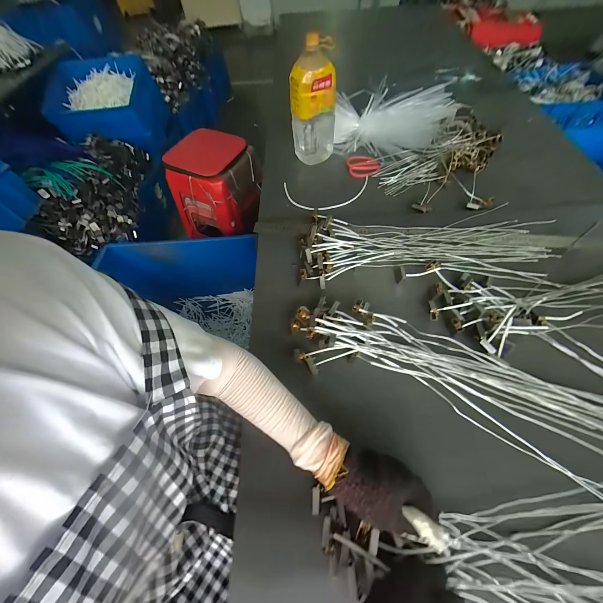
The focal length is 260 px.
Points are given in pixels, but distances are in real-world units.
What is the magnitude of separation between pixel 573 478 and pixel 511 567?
0.164 metres

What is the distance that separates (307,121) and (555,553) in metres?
1.013

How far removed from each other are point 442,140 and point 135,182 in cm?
162.9

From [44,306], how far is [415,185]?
0.873 metres

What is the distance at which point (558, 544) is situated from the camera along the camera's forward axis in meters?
0.357

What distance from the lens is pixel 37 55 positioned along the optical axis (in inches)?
61.36

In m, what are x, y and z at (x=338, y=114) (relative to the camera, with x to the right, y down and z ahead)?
(0.121, -0.610, 0.861)

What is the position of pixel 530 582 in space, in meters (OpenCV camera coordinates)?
(0.291, 0.358, 0.335)

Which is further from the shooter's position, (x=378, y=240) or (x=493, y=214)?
(x=493, y=214)

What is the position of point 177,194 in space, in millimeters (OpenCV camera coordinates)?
(-525, -450, 1113)

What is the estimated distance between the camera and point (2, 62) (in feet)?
4.582

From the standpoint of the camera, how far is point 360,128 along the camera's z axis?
89.6 cm

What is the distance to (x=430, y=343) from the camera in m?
0.500

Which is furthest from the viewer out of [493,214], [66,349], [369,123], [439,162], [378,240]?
[369,123]

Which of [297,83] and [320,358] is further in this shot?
[297,83]

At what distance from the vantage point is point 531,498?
385 millimetres

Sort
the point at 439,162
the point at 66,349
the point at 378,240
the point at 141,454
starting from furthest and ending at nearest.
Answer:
the point at 439,162 → the point at 378,240 → the point at 141,454 → the point at 66,349

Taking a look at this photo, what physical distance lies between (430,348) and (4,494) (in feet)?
1.776

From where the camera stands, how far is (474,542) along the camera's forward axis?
356 millimetres

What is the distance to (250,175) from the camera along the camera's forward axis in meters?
1.108

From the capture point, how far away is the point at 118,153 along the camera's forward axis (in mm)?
1527

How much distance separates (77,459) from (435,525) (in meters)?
0.358

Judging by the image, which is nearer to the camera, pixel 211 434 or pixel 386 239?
pixel 211 434
